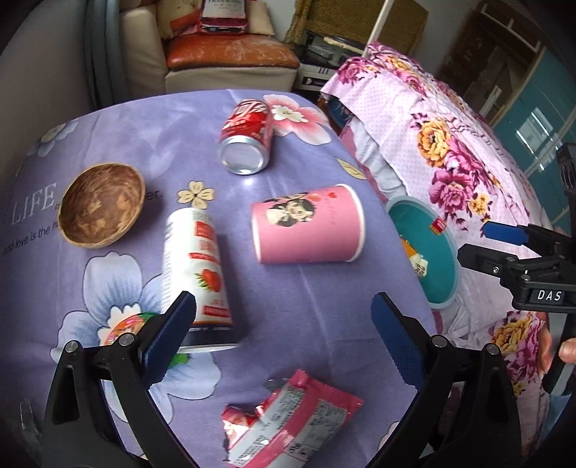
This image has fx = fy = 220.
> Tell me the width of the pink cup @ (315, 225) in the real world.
5.7 centimetres
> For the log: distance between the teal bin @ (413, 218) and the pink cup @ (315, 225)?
38.3 centimetres
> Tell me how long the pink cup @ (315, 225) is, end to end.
8.9 centimetres
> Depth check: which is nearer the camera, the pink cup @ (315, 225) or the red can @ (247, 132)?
The pink cup
